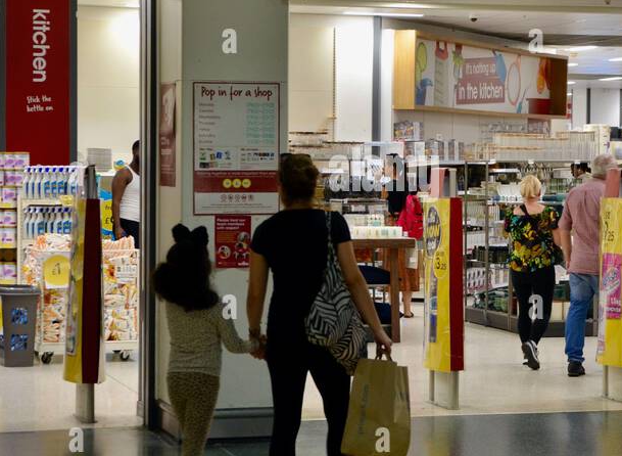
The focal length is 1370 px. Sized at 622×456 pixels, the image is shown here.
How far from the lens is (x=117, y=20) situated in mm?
16766

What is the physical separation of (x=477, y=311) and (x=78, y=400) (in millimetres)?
5916

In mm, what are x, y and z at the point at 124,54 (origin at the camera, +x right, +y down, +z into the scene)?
(-2280, -2117, 16858)

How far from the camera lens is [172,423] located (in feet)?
25.2

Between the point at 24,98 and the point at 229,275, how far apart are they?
714 centimetres

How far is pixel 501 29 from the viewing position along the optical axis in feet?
68.3

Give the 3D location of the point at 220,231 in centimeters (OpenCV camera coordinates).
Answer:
(-50, 2, 760)

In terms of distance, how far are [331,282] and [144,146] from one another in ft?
9.76

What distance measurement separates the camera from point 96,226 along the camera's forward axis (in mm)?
8228

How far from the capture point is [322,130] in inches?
692

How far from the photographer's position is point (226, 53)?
757 centimetres

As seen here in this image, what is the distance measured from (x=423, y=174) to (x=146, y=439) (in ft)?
26.4

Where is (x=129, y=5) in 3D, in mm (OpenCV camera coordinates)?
(-2197, -2691, 16695)

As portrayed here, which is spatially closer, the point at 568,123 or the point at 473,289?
the point at 473,289

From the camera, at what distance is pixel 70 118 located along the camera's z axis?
14.4 m

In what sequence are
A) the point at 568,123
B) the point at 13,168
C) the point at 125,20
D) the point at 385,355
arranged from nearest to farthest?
the point at 385,355 < the point at 13,168 < the point at 125,20 < the point at 568,123

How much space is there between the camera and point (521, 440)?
7.58 metres

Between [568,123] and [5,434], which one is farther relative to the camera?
[568,123]

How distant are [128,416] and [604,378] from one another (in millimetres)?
3217

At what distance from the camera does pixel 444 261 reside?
8.81 m

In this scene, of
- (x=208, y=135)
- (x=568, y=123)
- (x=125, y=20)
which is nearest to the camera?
(x=208, y=135)

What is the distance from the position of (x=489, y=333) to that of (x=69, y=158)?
189 inches

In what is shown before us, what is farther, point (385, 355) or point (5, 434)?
point (5, 434)
